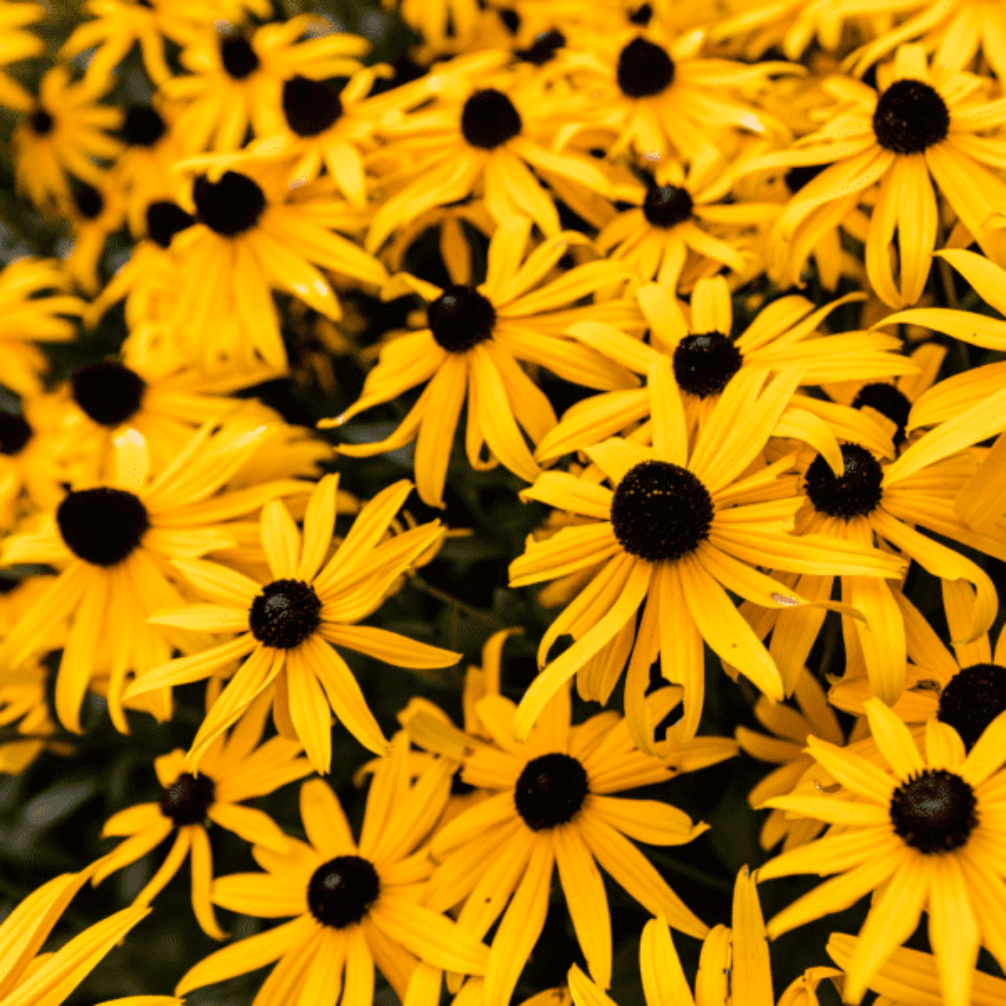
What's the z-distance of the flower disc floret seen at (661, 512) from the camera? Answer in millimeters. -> 250 millimeters
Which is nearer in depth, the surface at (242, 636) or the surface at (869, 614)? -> The surface at (869, 614)
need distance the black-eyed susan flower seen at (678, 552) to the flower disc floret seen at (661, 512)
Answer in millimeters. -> 9 millimeters
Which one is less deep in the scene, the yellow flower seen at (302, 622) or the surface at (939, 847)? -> The surface at (939, 847)
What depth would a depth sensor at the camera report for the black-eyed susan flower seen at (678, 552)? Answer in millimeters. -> 254 millimeters
